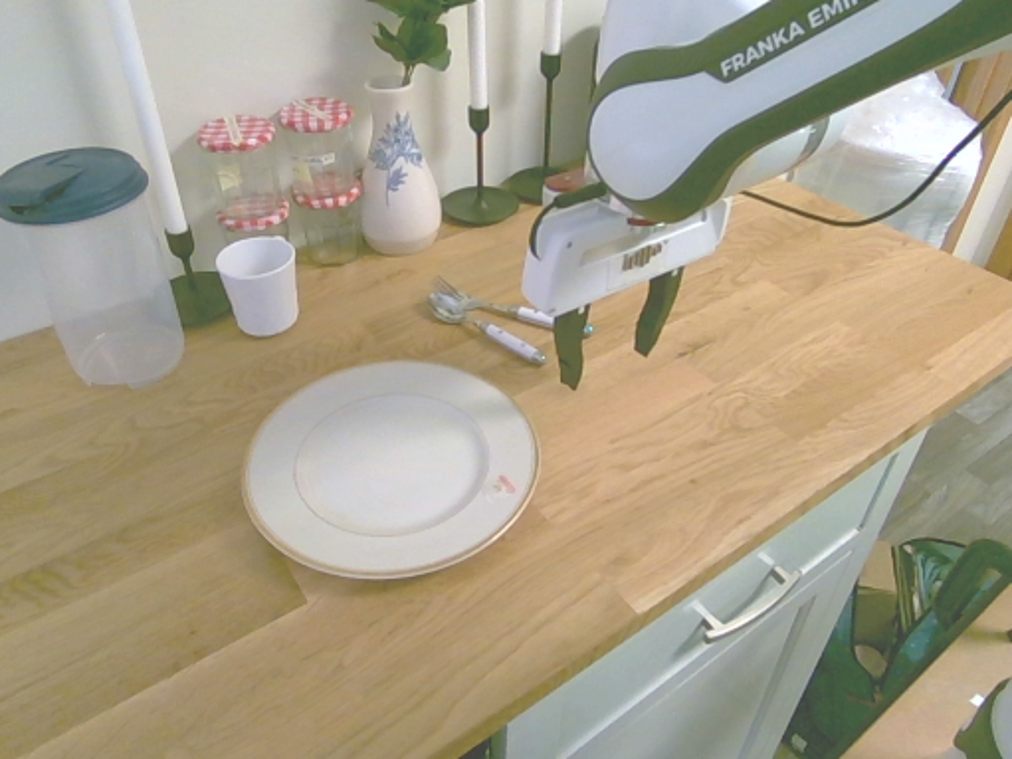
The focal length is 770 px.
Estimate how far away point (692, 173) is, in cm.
41.6
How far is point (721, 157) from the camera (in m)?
0.404
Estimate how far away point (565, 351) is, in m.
0.672
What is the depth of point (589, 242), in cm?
58.3
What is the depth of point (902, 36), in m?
0.329
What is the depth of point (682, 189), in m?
0.425
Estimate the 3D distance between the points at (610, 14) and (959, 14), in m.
0.249
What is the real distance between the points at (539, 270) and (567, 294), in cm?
3.2
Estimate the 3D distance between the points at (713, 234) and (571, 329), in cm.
15.2
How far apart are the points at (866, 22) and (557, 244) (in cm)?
26.4
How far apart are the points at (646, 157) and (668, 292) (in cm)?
27.9
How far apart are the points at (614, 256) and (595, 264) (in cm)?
2.0
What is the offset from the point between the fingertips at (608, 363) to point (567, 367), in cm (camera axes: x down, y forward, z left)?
0.2, -2.9, 4.2
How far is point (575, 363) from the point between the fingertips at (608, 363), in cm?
6.0
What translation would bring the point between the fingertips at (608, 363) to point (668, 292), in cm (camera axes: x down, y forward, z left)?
-6.4, -2.6, -4.8
